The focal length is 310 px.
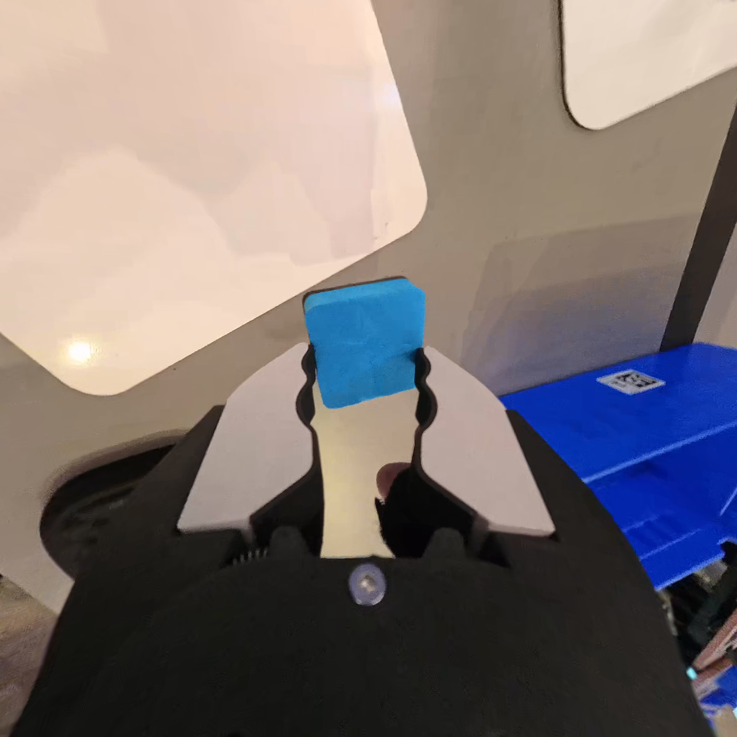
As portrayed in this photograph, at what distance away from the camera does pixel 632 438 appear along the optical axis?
0.642 feet

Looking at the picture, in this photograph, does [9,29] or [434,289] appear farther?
[434,289]

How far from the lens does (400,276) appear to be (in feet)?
0.643

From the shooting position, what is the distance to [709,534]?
1.073ft

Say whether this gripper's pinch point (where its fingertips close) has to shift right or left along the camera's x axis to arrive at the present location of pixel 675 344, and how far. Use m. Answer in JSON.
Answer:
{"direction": "right", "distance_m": 0.314}

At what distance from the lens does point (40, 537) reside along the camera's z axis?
201 mm

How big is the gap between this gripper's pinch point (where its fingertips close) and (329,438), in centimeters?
11.6

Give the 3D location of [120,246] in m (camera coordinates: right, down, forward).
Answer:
(-0.121, -0.059, 0.150)

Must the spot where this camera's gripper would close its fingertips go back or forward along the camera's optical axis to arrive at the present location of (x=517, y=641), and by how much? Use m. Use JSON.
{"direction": "back", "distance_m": 0.100}

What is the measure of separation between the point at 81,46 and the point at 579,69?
0.243 m

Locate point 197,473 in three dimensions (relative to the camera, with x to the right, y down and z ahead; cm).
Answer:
(-3.9, 2.4, 7.1)

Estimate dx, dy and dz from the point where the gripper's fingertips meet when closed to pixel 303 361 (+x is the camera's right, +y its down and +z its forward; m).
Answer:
(-0.023, 0.006, -0.030)

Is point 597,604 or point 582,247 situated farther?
point 582,247

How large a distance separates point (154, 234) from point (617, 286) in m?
0.332

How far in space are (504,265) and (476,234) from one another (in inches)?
1.34

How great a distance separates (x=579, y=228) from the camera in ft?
0.737

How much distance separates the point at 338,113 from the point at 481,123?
83mm

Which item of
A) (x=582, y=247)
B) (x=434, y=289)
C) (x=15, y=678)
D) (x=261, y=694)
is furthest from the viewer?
(x=15, y=678)

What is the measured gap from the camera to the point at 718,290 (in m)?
0.299

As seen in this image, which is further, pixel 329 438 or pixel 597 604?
pixel 329 438

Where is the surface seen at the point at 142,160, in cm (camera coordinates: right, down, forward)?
(-10.2, -9.4, 14.0)

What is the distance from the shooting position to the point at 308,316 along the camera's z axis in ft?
0.389

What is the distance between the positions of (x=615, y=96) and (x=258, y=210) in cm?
22.6

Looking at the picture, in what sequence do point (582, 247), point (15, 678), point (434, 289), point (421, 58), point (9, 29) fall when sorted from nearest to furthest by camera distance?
point (9, 29), point (421, 58), point (434, 289), point (582, 247), point (15, 678)

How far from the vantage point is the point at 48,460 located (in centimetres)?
18.3

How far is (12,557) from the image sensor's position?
201mm

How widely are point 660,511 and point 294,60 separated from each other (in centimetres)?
51.7
